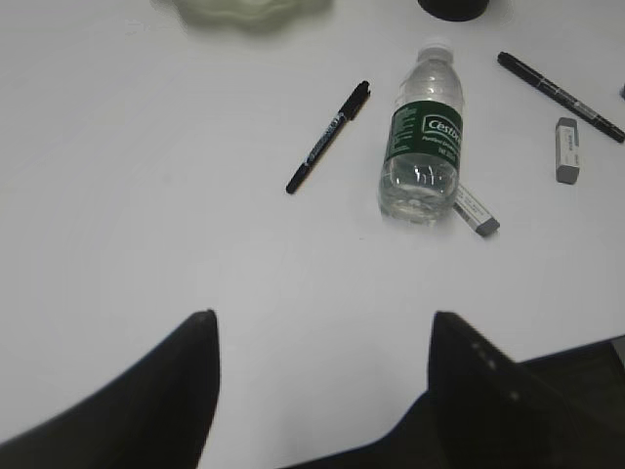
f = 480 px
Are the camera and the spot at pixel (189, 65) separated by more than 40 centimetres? yes
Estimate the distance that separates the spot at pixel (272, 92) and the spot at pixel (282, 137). 5.5 centimetres
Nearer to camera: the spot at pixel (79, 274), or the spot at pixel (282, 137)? the spot at pixel (79, 274)
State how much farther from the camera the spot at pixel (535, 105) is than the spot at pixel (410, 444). 14.8 centimetres
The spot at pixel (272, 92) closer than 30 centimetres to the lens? no
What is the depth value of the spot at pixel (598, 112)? 45.7 centimetres
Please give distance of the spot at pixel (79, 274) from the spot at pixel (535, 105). 42.6 centimetres
